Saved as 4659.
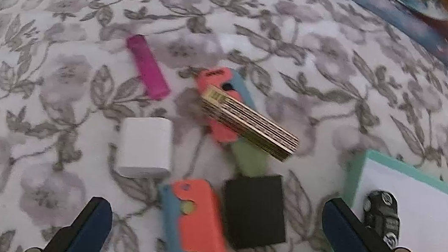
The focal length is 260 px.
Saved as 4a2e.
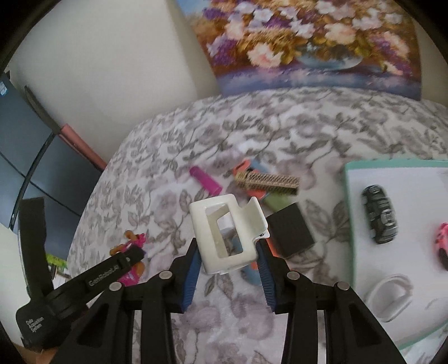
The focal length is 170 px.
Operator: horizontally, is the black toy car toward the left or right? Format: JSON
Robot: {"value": "right"}
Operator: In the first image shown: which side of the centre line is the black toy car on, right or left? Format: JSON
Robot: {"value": "right"}
